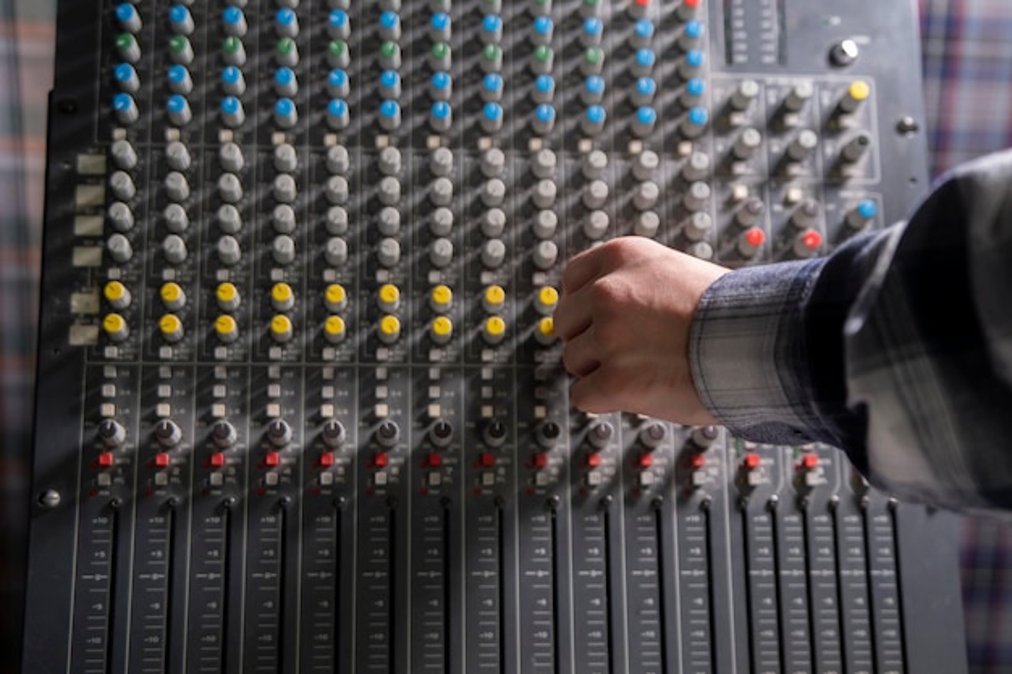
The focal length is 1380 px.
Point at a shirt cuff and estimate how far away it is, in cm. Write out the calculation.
Location: (757, 353)
Endpoints: (752, 267), (762, 442)
Span in the image = √((762 - 752)² + (442 - 267)²) = 175 px
Physical span ≈ 9.3 cm
Distance = focal length × physical span / span in the image = 1380 × 9.3 / 175 = 73.3 cm
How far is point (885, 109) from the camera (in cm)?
93.1
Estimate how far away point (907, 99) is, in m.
0.933
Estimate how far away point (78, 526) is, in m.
0.831
